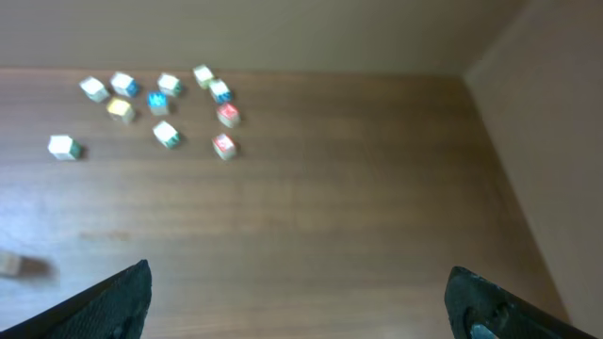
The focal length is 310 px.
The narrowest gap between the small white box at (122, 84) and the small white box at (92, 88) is 1.4cm.
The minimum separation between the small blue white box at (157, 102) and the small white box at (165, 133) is 2.2cm.
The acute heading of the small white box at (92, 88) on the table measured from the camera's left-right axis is 40°.
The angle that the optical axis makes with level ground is 61°.
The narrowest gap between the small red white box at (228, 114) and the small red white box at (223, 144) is 2.9cm.
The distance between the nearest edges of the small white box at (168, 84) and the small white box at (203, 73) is 3.5cm.
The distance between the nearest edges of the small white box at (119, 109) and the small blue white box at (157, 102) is 3.1cm.
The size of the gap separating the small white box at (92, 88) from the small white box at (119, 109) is 1.0cm.
